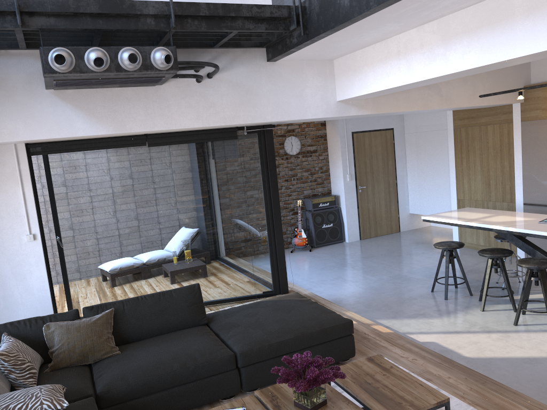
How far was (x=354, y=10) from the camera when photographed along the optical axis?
3.46 meters

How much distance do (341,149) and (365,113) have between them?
3.57m

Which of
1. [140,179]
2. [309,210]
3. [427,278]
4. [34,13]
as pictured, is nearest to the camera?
[34,13]

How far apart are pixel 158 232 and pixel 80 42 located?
7.36 feet

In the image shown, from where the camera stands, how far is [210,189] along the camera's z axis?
218 inches

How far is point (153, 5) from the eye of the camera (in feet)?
12.1

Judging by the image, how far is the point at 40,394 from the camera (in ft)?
9.03

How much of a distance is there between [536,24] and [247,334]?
295cm

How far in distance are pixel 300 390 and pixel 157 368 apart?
128 cm

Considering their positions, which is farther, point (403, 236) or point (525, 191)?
point (403, 236)

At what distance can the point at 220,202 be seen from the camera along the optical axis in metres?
5.58

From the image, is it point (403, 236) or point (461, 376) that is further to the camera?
point (403, 236)

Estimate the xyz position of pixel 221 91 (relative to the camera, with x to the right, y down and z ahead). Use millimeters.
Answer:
(-514, -1211, 4726)

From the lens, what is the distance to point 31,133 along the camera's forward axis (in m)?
4.06

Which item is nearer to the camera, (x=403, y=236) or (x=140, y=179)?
(x=140, y=179)

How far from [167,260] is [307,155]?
447 centimetres

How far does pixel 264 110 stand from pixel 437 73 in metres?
1.79

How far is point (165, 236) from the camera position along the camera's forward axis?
5.54m

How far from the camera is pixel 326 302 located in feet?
18.5

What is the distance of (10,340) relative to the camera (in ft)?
10.8

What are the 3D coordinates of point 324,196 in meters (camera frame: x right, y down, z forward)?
(1.00, -0.32, 9.28)

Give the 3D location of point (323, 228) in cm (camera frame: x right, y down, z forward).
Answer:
(97, 31, 912)

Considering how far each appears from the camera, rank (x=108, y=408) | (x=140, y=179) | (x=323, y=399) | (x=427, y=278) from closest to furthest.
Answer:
(x=323, y=399) → (x=108, y=408) → (x=140, y=179) → (x=427, y=278)
